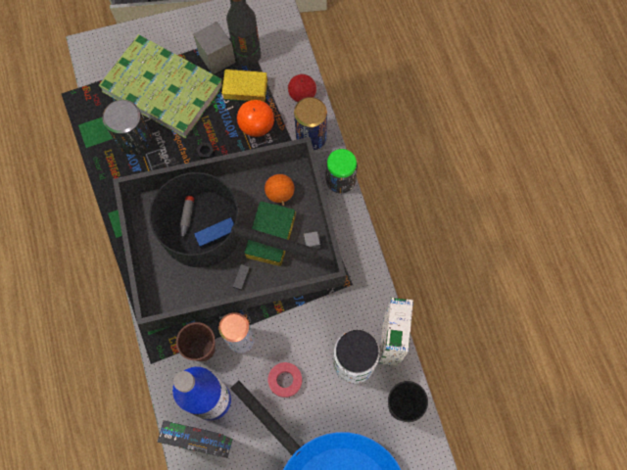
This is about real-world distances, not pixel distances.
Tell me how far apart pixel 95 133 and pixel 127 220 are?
0.779 feet

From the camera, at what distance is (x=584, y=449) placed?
6.831 ft

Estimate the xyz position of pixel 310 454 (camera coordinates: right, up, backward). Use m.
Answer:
(-0.006, -0.408, -1.388)

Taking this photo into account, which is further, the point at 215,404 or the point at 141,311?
the point at 141,311

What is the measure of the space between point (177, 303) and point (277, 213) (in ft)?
0.869

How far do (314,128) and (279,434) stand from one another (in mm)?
593

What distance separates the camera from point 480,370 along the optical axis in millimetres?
2155

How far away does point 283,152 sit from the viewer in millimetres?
1538

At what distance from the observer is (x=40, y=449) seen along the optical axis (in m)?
2.106

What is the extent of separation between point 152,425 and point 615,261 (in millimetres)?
1457

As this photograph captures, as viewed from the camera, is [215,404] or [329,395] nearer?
[215,404]

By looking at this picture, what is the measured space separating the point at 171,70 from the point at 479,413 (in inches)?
49.78

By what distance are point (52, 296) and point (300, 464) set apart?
1.161 metres

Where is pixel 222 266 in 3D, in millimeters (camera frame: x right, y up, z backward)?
(-182, -64, -1514)

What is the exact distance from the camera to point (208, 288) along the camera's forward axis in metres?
1.500

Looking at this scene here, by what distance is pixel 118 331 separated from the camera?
7.235ft

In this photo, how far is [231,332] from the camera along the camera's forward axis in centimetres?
134.0

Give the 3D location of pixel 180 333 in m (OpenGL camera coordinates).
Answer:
(-0.245, -0.182, -1.393)

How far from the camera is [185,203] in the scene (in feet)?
5.037

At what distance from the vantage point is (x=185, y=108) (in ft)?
5.240
